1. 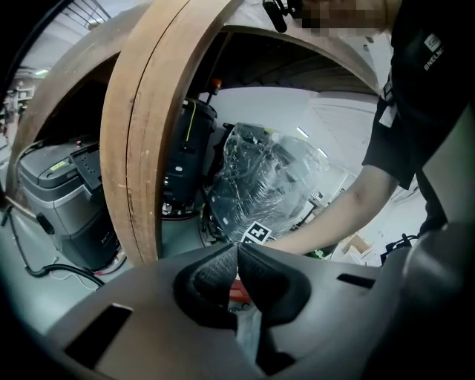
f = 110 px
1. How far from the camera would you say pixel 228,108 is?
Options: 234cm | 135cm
135cm
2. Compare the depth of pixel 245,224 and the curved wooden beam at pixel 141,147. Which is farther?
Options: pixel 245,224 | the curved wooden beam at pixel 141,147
pixel 245,224
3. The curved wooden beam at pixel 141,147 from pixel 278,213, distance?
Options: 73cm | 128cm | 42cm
73cm
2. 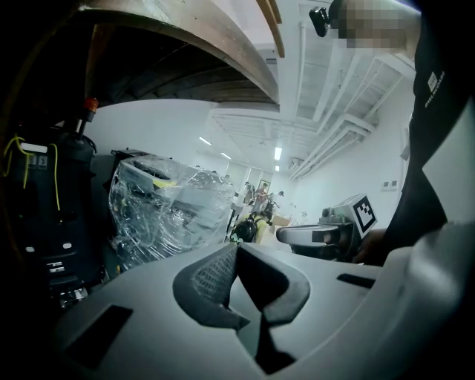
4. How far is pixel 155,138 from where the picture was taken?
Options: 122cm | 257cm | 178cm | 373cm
122cm
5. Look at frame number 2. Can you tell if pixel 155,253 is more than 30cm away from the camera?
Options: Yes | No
Yes
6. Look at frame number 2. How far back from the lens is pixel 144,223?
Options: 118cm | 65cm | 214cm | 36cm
36cm
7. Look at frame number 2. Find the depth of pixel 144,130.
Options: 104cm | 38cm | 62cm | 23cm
104cm
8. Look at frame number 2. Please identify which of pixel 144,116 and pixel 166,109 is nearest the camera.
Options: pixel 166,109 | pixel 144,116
pixel 144,116
